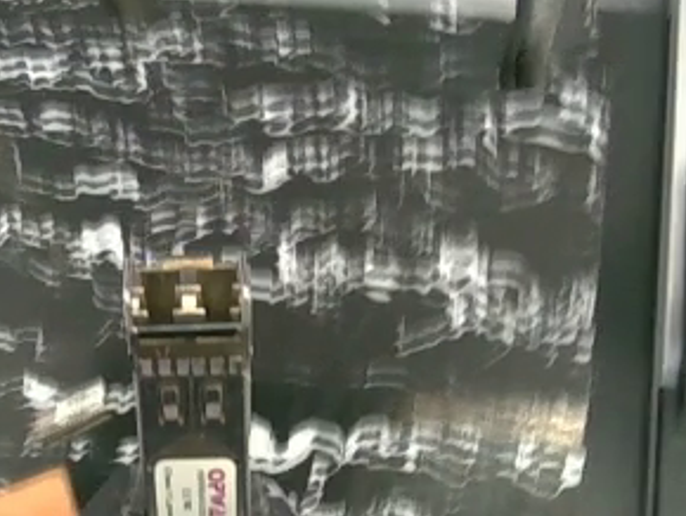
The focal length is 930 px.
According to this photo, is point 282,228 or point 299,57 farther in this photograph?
point 299,57

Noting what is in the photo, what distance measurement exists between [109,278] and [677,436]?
389 millimetres

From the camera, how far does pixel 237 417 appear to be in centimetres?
10.6

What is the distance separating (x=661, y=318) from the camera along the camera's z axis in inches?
24.61

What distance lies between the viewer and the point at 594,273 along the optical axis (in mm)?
644

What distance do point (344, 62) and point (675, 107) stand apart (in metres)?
0.243

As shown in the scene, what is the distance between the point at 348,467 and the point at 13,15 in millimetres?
504

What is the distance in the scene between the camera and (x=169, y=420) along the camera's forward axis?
0.346ft

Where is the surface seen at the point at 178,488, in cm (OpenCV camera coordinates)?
(-2.0, 2.8, 11.0)

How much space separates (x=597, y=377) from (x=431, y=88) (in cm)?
25.9

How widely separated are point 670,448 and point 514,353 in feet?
0.357

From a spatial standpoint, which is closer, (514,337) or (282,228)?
(514,337)

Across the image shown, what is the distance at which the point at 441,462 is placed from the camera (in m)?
0.575

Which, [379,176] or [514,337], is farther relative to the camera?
[379,176]

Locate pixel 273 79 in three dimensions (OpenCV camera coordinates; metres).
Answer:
(-0.057, -0.138, 0.748)

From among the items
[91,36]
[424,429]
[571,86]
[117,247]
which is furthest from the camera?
[91,36]

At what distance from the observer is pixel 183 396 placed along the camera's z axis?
0.344 ft

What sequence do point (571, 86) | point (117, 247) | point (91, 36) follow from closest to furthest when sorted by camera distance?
1. point (117, 247)
2. point (571, 86)
3. point (91, 36)

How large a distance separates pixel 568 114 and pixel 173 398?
2.130 ft

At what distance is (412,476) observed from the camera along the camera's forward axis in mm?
570

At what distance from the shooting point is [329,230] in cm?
67.0

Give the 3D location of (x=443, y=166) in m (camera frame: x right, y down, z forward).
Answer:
(0.070, -0.064, 0.696)

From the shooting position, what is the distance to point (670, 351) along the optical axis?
2.000 feet
